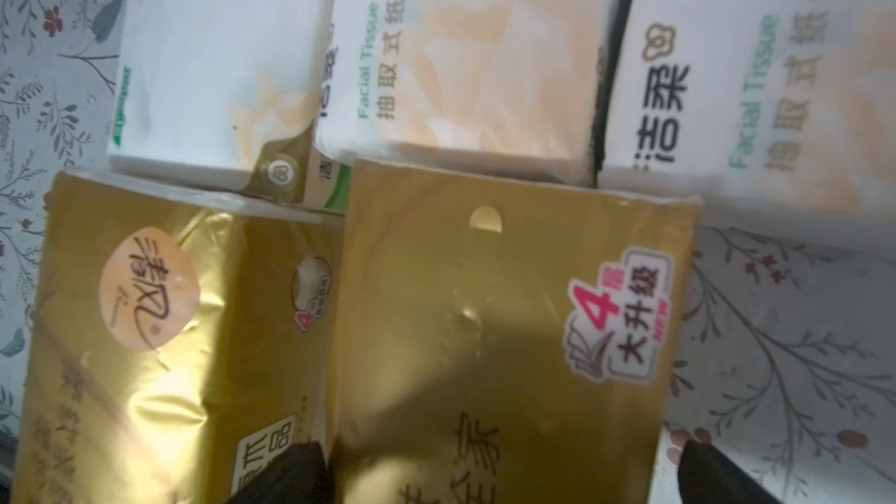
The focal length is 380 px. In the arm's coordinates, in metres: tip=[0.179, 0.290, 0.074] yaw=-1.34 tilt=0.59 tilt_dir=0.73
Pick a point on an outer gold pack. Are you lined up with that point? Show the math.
Outer gold pack: pixel (549, 440)
Going straight down, the gripper lands at: (502, 468)
Error right in the image ≈ 0.015 m
Error up in the image ≈ 0.016 m
Image right, in the arm's axes = (cos(yaw), sin(yaw)) = (cos(-1.34), sin(-1.34)) = (0.229, -0.973)
Image up, in the arm's axes = (-sin(yaw), cos(yaw)) = (0.973, 0.229)
Move = error right × image right + error up × image up = 0.015 × (0.229, -0.973) + 0.016 × (0.973, 0.229) = (0.019, -0.011) m
New position = tip + move = (0.179, 0.290) + (0.019, -0.011) = (0.198, 0.279) m
Length of the move = √(0.019² + (-0.011)²) = 0.022 m
Lined up (within 0.02 m)? 0.022 ≥ 0.02, so no
